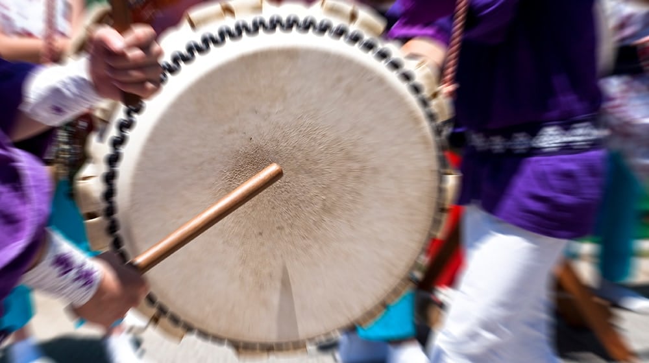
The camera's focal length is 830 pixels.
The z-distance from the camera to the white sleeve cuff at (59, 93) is 47.5 in.
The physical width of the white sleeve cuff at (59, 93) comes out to 3.3 in.
